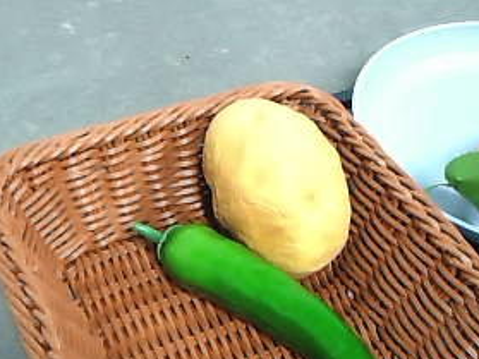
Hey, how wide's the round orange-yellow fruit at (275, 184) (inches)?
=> approximately 3.3 in
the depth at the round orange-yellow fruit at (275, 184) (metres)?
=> approximately 0.360 m
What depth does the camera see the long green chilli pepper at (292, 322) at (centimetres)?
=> approximately 35.1 cm
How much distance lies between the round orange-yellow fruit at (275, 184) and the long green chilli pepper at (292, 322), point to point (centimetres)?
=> approximately 6.4 cm
